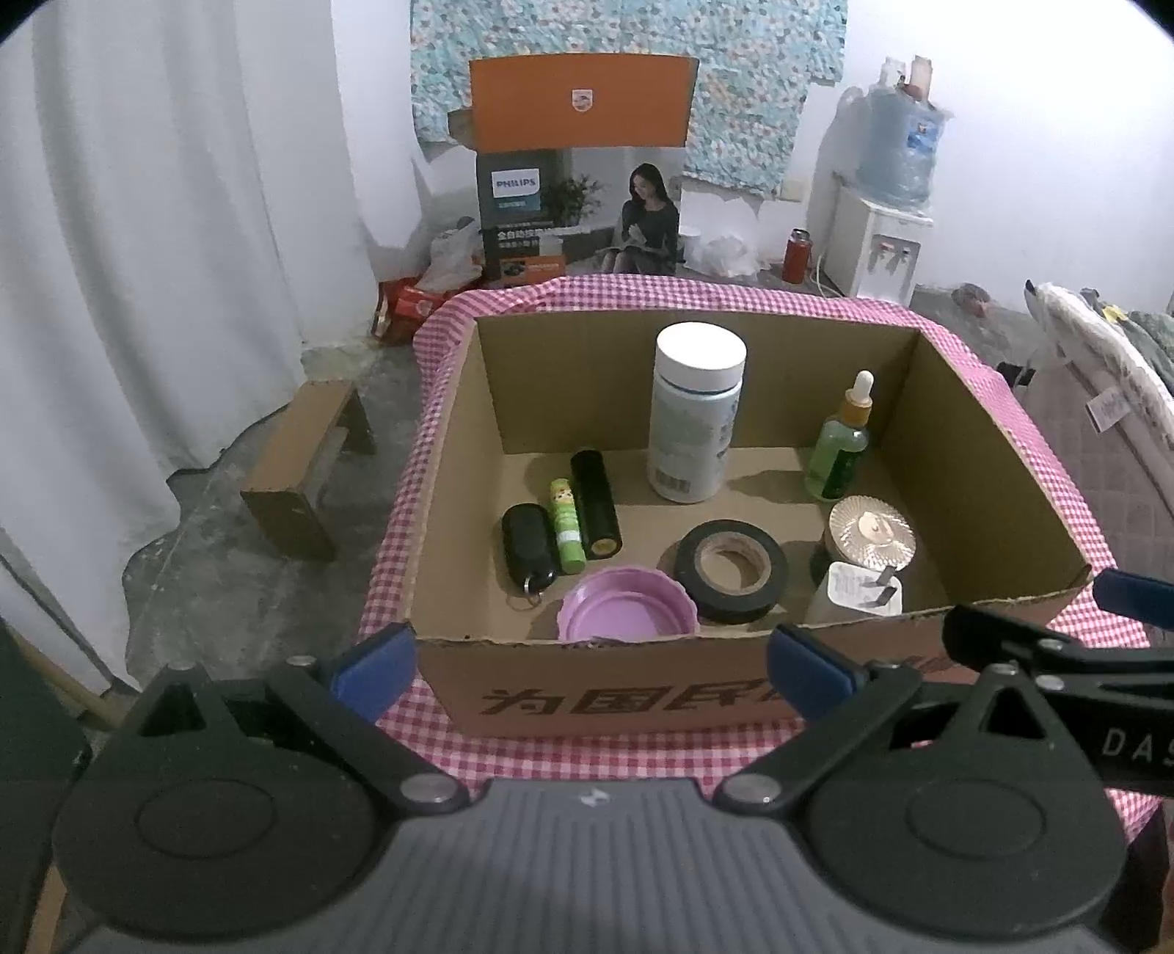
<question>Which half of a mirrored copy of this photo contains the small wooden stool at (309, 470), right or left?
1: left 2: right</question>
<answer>2</answer>
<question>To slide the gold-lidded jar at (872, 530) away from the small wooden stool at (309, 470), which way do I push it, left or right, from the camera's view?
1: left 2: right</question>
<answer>2</answer>
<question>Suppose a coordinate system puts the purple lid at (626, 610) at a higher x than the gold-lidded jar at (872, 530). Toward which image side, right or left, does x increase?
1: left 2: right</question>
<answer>1</answer>
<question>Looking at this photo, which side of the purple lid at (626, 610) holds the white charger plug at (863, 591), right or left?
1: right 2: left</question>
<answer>1</answer>
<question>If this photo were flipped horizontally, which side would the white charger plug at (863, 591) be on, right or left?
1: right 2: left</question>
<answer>2</answer>
